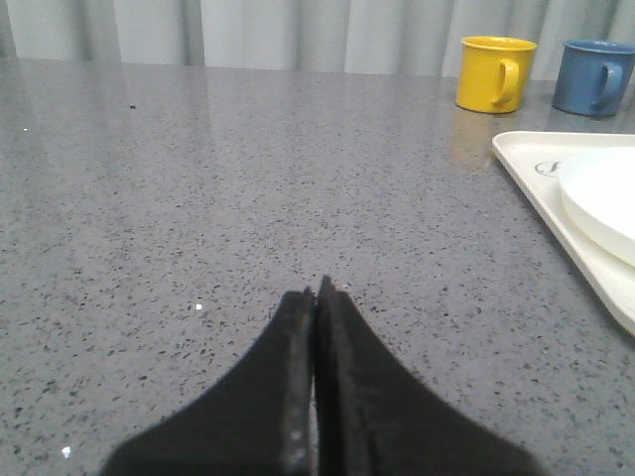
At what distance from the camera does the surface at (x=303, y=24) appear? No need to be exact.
Looks like 67 centimetres.
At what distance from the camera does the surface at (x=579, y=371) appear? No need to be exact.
Looks like 20 centimetres.
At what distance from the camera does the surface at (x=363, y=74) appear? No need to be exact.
Looks like 69 centimetres.
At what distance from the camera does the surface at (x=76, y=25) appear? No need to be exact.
Looks like 68 centimetres.
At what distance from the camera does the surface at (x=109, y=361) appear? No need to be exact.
Looks like 19 centimetres.
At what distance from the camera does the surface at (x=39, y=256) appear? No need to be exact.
Looks like 26 centimetres.
